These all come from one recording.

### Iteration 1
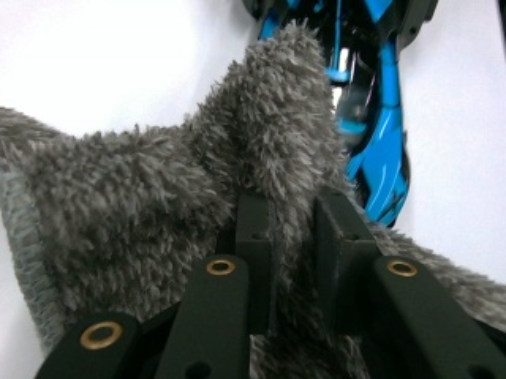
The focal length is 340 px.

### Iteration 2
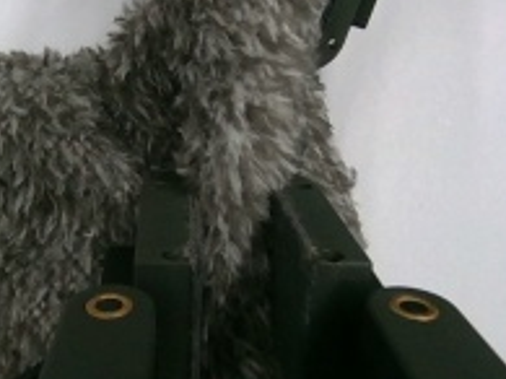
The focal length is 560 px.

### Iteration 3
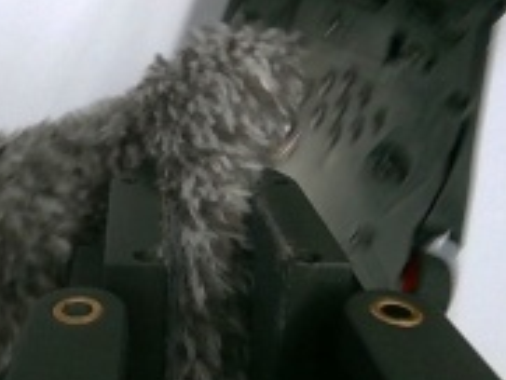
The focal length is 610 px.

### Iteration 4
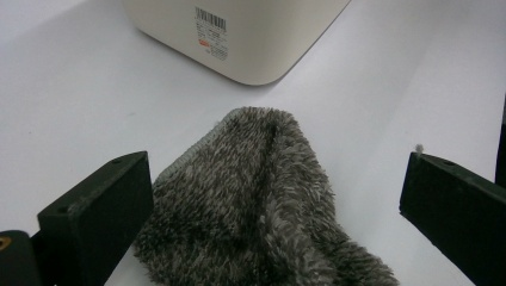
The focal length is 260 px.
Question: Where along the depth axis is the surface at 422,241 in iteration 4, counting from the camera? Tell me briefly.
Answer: 0.159m, roughly.

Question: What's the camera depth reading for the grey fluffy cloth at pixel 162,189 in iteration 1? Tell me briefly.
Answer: About 0.097m.

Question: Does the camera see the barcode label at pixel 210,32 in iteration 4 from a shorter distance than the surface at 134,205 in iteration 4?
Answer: Nope.

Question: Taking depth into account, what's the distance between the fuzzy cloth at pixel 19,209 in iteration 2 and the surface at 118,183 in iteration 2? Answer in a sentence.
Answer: The distance is about 0.021m.

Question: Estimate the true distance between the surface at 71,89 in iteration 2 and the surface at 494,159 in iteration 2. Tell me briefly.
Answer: Around 0.167m.

